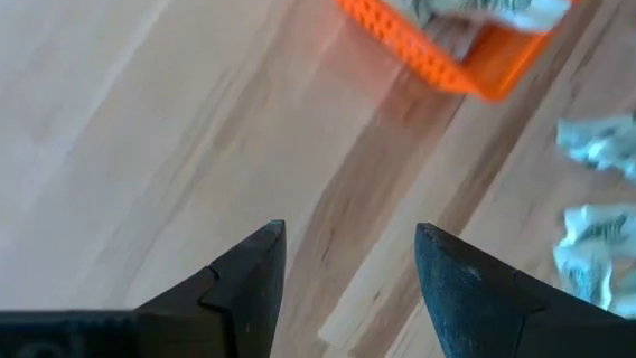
Operator: Taking pixel (x=513, y=73) as the closer one, how much farther is pixel (x=120, y=237)? Give it in centimetres.
Robot: 4.1
Operator: Camera distance of pixel (x=616, y=222)? Give it in centimetres.
Robot: 23.1
Operator: how far pixel (x=120, y=237) from pixel (x=289, y=255)
Give it in centimetres.
Robot: 9.8
Operator: Say the depth of pixel (x=363, y=330). Give it in centimetres.
Robot: 22.3
Operator: Guess how far pixel (x=512, y=273) is from the lens. Give it in centimetres.
Robot: 7.3
Operator: Tell me the distance from the viewpoint to pixel (x=289, y=255). Give it in centimetres.
Robot: 21.8
Operator: Guess how far pixel (x=96, y=203) is from the lens. Give it in centimetres.
Robot: 20.7
